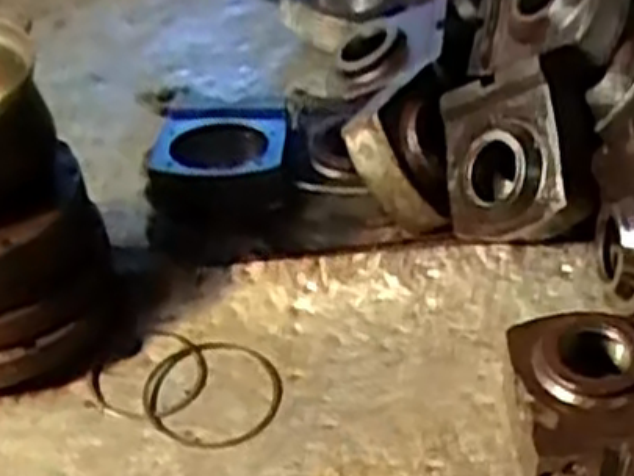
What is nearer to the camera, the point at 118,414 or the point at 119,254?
the point at 118,414

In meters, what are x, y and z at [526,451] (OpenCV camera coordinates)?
(0.176, 0.179, 0.885)

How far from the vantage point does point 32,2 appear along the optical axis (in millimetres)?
1679

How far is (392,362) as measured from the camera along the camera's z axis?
99.4 cm

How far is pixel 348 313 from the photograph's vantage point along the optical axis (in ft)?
3.404

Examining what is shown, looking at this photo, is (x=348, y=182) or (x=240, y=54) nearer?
(x=348, y=182)

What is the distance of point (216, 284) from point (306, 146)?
197 millimetres

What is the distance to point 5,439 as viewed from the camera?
983mm

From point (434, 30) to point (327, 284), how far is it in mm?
315

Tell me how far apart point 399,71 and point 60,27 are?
678 mm

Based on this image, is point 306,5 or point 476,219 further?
point 306,5

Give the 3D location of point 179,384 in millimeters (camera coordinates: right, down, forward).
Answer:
(-129, 138, 1011)

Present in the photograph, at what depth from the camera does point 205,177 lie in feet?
3.734

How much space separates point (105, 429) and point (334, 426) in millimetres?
209

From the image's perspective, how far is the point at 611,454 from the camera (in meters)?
0.855

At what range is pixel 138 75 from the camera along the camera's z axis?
1.398 meters

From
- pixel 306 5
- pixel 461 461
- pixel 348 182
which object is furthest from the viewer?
pixel 306 5

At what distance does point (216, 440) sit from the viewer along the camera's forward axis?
3.149ft

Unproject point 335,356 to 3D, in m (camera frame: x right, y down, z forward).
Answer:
(0.018, 0.112, 1.015)

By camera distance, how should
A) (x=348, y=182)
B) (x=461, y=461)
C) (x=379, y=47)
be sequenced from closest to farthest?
1. (x=461, y=461)
2. (x=348, y=182)
3. (x=379, y=47)

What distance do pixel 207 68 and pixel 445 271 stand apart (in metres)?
0.545

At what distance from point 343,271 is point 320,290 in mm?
30

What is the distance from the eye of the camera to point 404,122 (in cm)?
104.4
